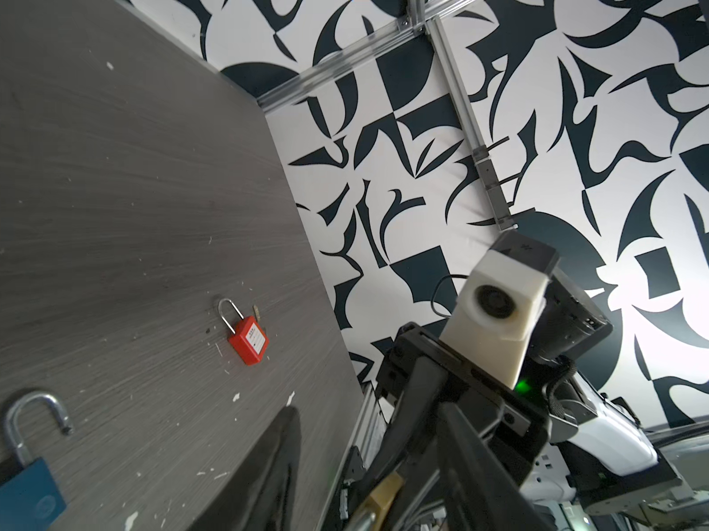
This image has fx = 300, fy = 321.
(1) Give the 3D distance separating point [216, 452] and point [488, 386].
Solution: 286 mm.
(2) Point [590, 392] from point [399, 227], distance?
Solution: 498 mm.
(3) i need the depth for point [92, 400]
Solution: 237 mm.
(4) Distance of point [82, 177] from the lens?
Solution: 279 mm.
